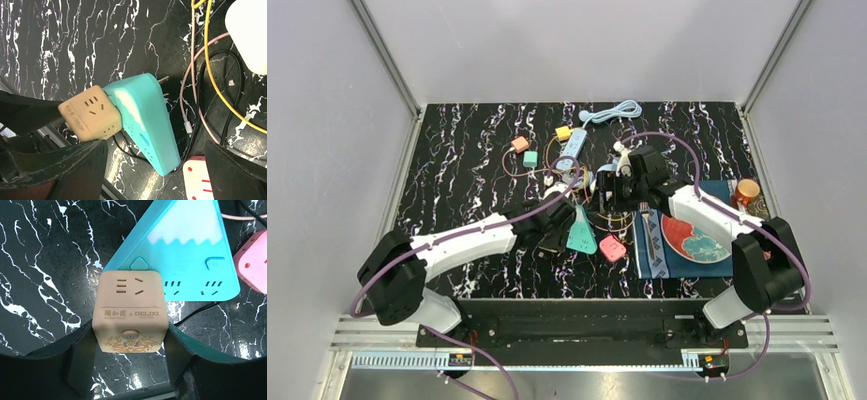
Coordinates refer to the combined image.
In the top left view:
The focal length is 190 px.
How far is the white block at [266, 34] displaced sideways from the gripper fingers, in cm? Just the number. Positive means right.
8.4
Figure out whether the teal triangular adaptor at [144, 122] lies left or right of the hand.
left
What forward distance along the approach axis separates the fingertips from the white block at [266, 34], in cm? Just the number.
6.0
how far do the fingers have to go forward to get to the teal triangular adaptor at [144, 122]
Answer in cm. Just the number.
4.2
